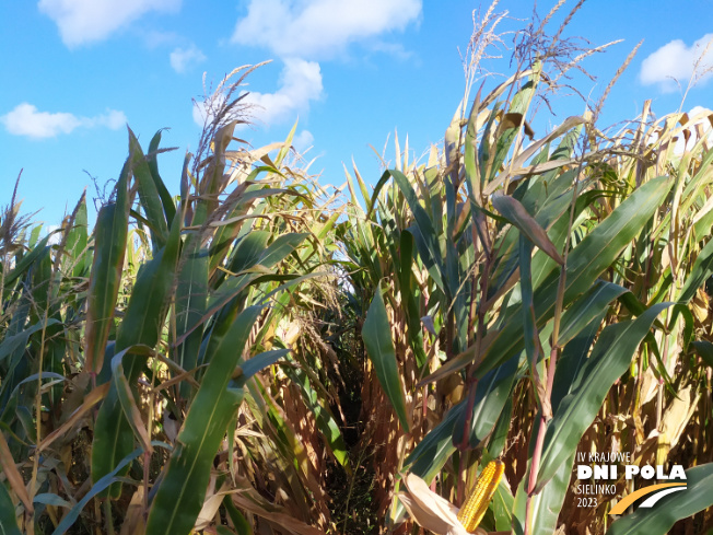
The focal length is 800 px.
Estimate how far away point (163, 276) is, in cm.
162.5
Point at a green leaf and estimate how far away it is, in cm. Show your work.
Pixel: (127, 337)
Opposite edges: (96, 479), (177, 217)
Size in the image = sqrt((177 - 96)^2 + (479 - 217)^2) = 274 px
True size: about 55.8 cm
Distance = focal length * true size / size in the image = 800 * 55.8 / 274 = 162.9 cm
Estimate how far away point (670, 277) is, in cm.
233.1
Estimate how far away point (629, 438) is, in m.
2.442
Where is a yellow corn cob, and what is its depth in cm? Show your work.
Pixel: (481, 496)
Opposite edges: (465, 527), (499, 461)
Size in the image = sqrt((499 - 465)^2 + (527 - 461)^2) = 74 px
True size: about 14.9 cm
Distance = focal length * true size / size in the image = 800 * 14.9 / 74 = 161.1 cm
